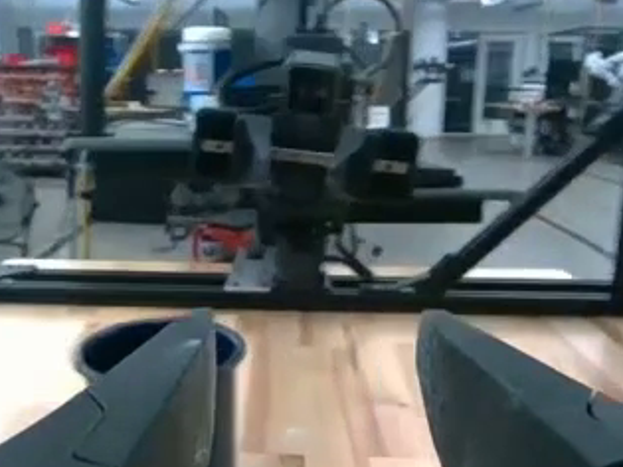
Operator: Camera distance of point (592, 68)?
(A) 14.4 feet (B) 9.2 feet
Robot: A
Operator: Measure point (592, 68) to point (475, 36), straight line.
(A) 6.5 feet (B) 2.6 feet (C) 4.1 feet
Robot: B
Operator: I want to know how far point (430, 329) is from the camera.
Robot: 0.3 feet
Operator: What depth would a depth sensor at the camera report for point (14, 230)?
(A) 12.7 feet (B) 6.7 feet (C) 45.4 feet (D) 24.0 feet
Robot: A
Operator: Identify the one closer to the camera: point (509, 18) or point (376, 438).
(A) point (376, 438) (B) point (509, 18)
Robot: A
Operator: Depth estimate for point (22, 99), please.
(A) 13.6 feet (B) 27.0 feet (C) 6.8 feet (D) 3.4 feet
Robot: A
